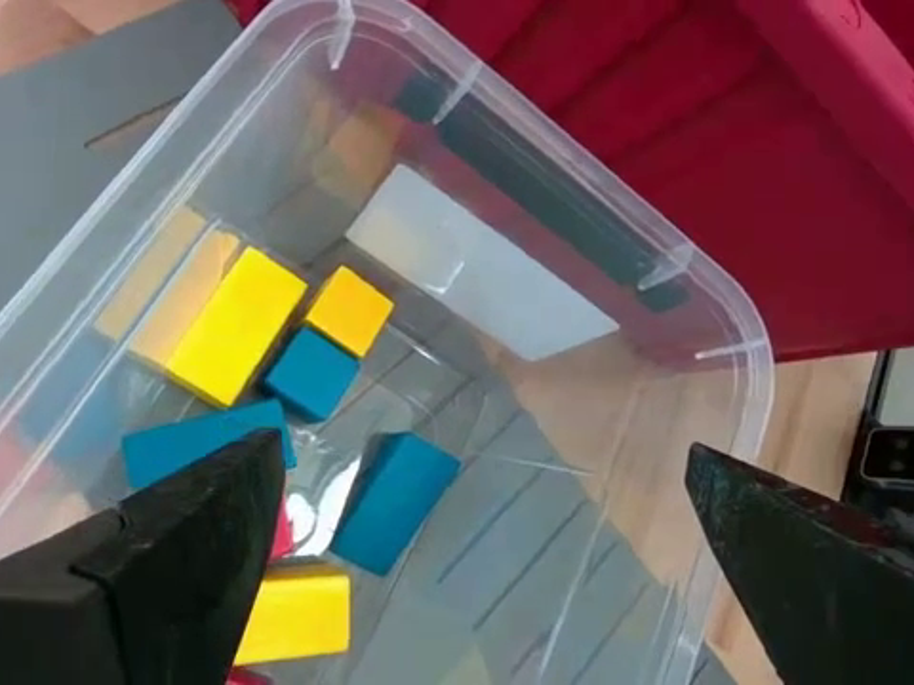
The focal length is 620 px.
How far should the hand move laterally to line up with the small blue cube seen at (315, 370)?
(A) left: 5.8 cm (B) right: 5.8 cm
-> A
What left-right shift would put the TCP in line with the small yellow cube seen at (349, 313)?
(A) right: 4.5 cm (B) left: 4.5 cm
-> B
How far sideways, vertically and forward or back is the blue block seen at (412, 472) from the tool tip?
(A) left: 1.7 cm / down: 10.2 cm / forward: 16.3 cm (B) left: 1.7 cm / up: 10.2 cm / forward: 16.3 cm
-> A
If the gripper moves 30 cm in the direction it points, is it still short of the small blue cube seen at (315, 370), or not?
(A) No (B) Yes
-> A
How far ahead of the fingertips is the small yellow cube seen at (349, 313), measured along the gripper's pointing direction?
(A) 17.4 cm (B) 8.8 cm (C) 34.2 cm
-> A
